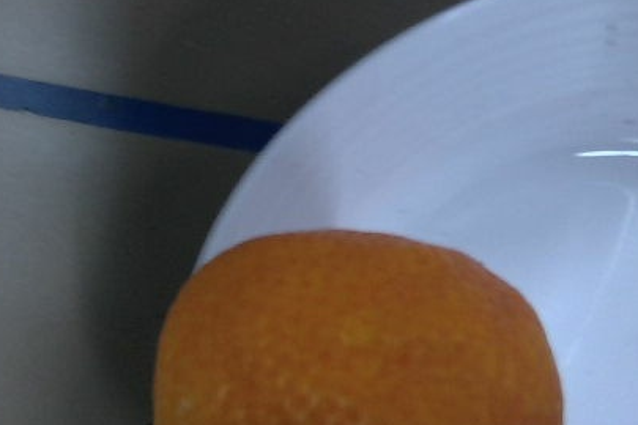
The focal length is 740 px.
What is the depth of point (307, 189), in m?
0.189
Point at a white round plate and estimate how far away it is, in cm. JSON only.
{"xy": [575, 128], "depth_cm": 19.8}
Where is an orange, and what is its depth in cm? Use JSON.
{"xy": [359, 411], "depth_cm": 11.8}
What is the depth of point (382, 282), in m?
0.134
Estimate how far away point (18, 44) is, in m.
0.209
